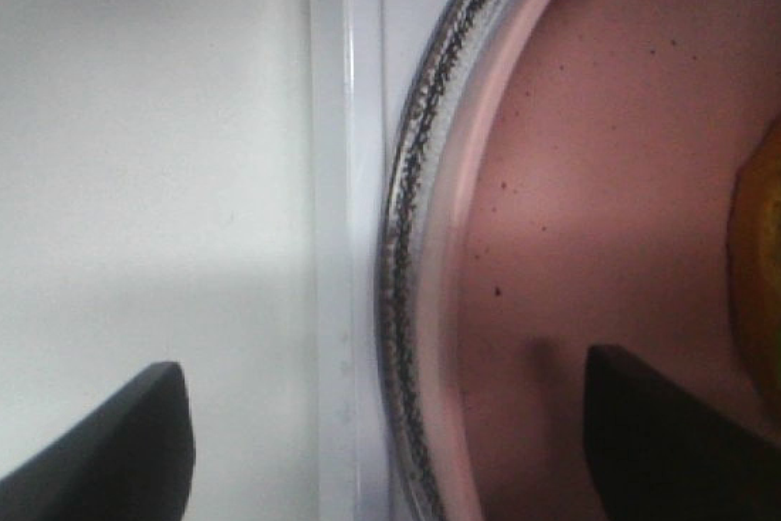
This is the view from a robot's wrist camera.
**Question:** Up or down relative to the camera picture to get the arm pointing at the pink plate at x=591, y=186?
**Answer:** Up

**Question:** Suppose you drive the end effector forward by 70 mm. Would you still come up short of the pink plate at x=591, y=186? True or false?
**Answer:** False

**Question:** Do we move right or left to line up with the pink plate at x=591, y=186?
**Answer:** Right

